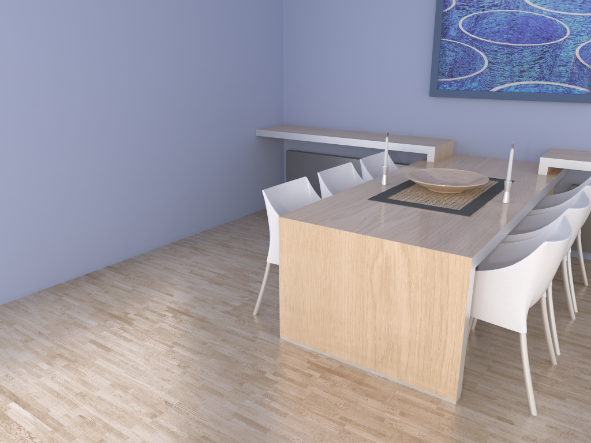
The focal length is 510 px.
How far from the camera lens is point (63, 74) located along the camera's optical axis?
11.0 ft

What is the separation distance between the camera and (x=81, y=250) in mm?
3684

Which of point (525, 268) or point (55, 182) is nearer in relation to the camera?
point (525, 268)

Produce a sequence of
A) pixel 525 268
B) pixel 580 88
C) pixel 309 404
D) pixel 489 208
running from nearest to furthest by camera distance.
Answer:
1. pixel 525 268
2. pixel 309 404
3. pixel 489 208
4. pixel 580 88

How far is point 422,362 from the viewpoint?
237 centimetres

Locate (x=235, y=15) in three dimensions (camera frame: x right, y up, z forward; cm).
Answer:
(-53, 183, 453)

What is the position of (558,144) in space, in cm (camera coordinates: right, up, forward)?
(202, 59, 393)

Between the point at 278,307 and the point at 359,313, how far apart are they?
2.79 ft

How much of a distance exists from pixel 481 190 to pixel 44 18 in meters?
2.92

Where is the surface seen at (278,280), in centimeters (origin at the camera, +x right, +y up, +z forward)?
(-12, -42, 364)

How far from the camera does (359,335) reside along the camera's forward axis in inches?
100

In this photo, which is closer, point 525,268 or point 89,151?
point 525,268

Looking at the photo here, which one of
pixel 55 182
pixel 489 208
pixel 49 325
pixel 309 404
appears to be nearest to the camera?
pixel 309 404

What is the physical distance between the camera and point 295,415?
7.43 ft

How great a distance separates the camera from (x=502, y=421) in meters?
2.22

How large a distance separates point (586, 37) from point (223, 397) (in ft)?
11.2

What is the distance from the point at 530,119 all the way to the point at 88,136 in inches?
130

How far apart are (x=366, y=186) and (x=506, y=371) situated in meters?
1.36

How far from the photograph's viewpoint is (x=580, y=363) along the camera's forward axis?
264 centimetres

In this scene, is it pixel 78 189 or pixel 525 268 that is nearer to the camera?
pixel 525 268

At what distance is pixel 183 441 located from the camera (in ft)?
6.91

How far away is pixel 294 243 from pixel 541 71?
2.49 m

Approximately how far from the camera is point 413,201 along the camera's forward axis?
2945 mm
